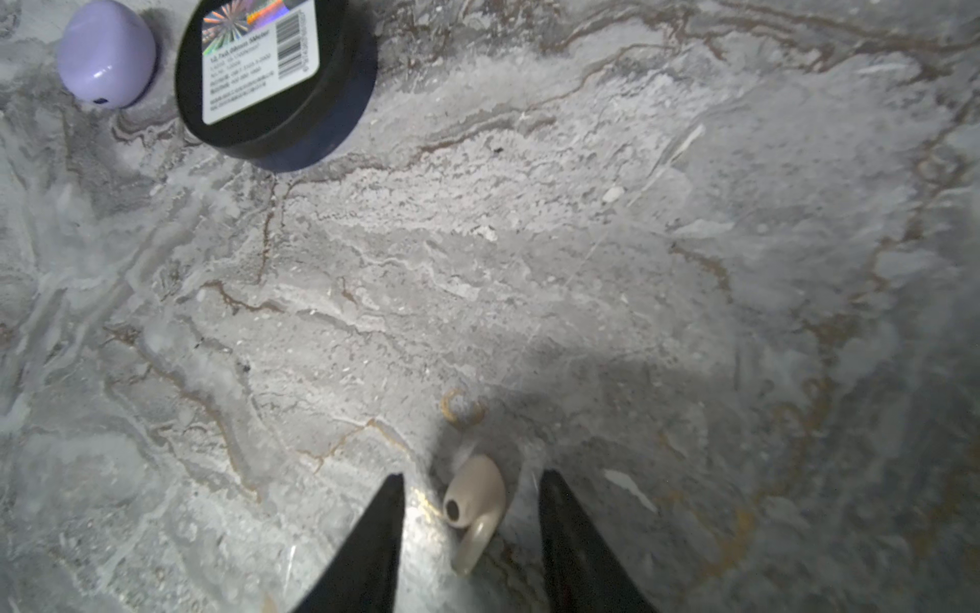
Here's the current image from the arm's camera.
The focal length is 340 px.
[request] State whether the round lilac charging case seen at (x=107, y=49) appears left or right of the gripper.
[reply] Left.
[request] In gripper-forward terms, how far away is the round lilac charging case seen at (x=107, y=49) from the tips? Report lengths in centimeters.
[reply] 13.8 cm.
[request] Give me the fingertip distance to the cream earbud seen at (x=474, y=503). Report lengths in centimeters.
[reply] 0.2 cm.
